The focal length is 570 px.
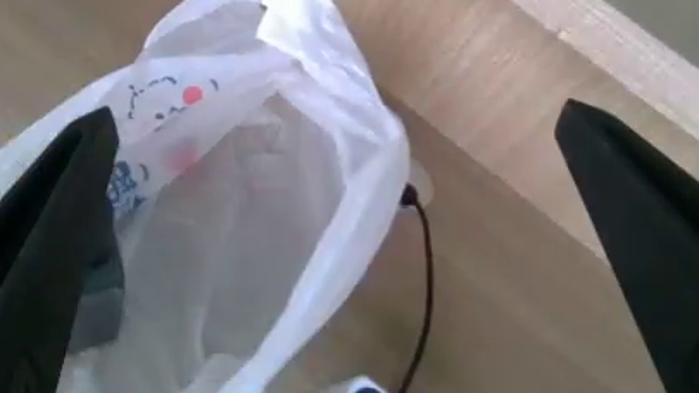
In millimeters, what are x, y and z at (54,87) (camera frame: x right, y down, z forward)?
(-230, -85, 411)

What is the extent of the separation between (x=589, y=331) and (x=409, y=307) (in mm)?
175

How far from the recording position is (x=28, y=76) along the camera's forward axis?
405mm

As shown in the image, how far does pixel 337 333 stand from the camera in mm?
427

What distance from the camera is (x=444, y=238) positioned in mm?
509

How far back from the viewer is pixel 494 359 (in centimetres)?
47.6

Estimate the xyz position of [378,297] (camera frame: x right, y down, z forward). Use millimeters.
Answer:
(22, 79, 456)

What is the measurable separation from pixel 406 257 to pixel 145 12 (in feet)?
1.037

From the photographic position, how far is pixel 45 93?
0.404m

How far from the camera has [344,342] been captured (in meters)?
0.427

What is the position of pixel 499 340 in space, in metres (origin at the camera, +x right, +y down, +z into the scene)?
(0.121, 0.117, 0.486)

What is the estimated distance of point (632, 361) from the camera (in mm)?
532

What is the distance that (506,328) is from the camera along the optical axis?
0.494 m

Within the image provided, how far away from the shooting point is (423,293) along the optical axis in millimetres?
476

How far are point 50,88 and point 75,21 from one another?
0.075m
